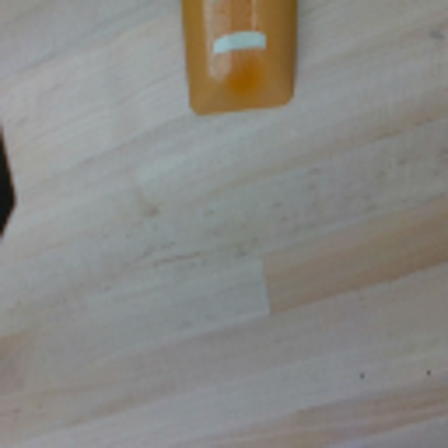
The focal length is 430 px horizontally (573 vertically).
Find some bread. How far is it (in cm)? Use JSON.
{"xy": [243, 54], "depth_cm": 17.5}
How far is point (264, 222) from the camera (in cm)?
24.2
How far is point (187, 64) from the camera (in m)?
0.190
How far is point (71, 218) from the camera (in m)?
0.239
